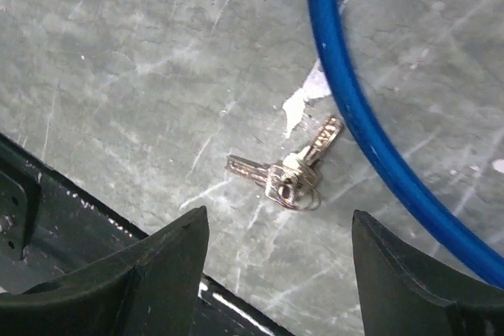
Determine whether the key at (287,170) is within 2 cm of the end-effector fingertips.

nope

